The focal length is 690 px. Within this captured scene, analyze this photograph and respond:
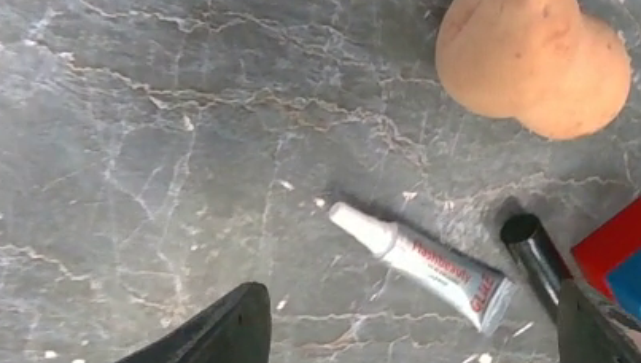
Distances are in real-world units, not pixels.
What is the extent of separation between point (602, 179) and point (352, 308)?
9.0cm

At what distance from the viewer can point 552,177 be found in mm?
207

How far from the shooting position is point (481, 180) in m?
0.202

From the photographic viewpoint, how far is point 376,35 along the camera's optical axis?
0.180 metres

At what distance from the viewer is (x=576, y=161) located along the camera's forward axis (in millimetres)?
207

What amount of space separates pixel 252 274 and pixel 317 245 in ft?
0.065

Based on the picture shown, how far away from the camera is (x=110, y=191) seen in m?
0.180

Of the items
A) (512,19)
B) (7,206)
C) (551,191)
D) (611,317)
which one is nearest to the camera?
(611,317)

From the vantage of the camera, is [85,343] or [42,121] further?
[85,343]

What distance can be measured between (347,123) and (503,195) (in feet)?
0.181

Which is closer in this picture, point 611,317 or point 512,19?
point 611,317

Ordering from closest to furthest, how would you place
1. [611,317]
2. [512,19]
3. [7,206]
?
[611,317] → [512,19] → [7,206]

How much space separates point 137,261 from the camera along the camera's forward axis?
0.187 meters

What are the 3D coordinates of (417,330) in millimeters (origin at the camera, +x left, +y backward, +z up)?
(-31, -215, -47)

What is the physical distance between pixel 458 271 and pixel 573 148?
0.172 feet

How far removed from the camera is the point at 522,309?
0.222 metres

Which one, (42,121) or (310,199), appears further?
(310,199)

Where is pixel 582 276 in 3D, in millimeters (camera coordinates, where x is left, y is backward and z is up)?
(-88, -220, -32)

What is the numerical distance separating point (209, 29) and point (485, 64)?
0.067m

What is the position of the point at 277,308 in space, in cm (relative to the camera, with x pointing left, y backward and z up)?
(1.2, -20.1, -3.7)

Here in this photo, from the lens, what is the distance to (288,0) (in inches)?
6.81

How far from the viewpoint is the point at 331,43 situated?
0.179 m

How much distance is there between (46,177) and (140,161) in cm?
2.2
